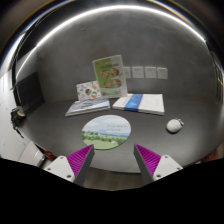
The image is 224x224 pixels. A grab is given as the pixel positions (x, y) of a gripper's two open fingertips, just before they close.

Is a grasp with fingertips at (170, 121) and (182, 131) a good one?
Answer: Yes

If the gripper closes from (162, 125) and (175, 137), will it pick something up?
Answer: No

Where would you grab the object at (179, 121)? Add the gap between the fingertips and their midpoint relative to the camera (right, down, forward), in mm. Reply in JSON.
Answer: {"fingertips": [[165, 123], [178, 133]], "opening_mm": 84, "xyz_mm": [253, 71, 302]}

